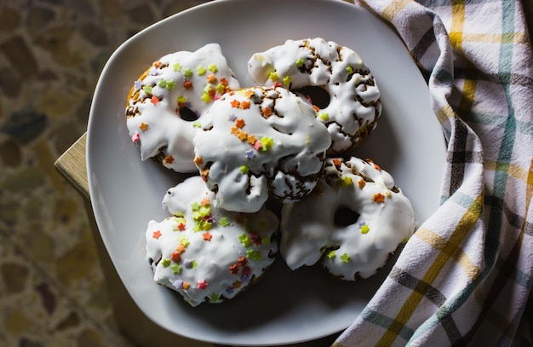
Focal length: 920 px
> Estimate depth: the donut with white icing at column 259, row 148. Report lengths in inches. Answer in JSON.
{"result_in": 21.9}
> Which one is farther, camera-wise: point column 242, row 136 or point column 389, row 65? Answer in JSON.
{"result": "point column 389, row 65"}
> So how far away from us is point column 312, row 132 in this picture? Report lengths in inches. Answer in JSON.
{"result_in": 22.2}
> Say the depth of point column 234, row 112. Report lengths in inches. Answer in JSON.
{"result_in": 22.3}
